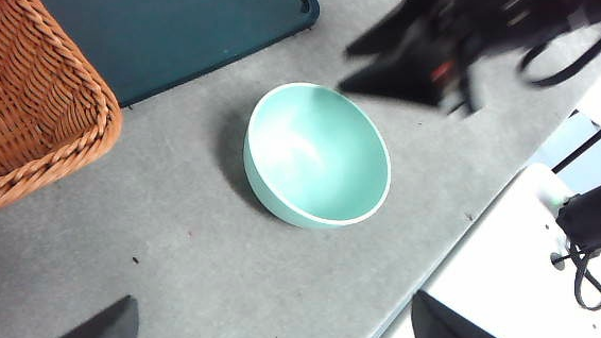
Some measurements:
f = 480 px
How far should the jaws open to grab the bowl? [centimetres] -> 12.0 cm
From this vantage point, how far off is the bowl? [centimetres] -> 42.7 cm
